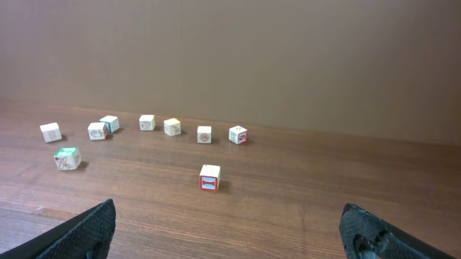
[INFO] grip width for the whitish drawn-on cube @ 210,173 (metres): 0.03
